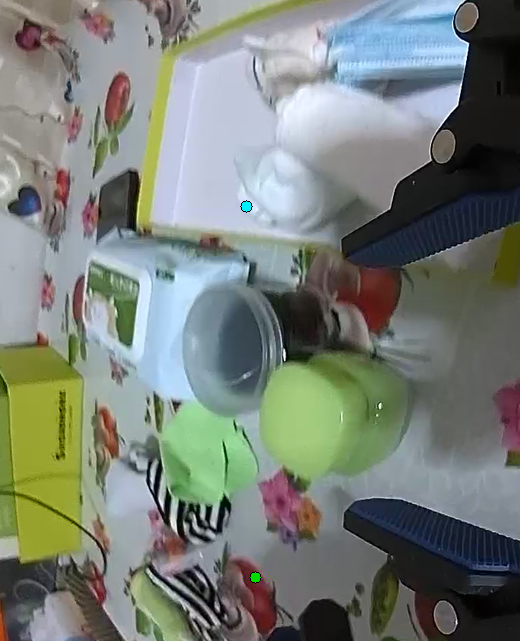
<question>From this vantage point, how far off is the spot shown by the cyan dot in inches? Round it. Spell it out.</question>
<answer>Ten inches</answer>
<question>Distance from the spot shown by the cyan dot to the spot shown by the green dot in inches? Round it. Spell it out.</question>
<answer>Ten inches</answer>
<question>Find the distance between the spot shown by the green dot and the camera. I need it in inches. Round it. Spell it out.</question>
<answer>Twelve inches</answer>
